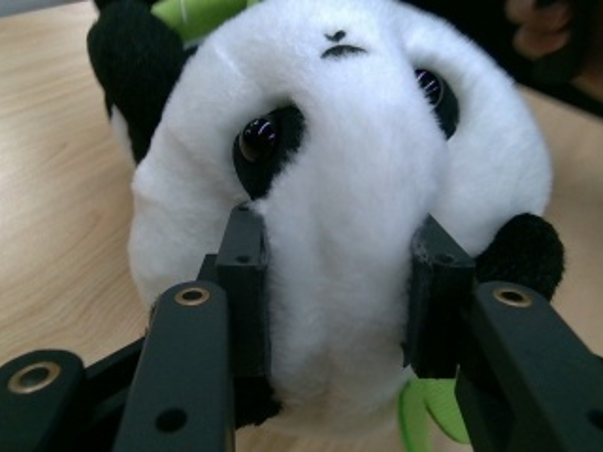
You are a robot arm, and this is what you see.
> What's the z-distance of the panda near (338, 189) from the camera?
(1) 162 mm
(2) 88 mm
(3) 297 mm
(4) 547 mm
2
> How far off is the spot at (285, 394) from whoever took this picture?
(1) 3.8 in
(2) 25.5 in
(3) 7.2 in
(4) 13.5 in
1
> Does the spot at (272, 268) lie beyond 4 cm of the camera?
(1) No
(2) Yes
2
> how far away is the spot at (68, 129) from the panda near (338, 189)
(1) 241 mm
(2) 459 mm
1
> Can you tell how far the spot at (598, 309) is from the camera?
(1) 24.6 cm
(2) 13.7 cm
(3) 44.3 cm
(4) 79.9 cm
1
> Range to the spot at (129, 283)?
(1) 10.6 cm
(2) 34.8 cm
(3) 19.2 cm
3
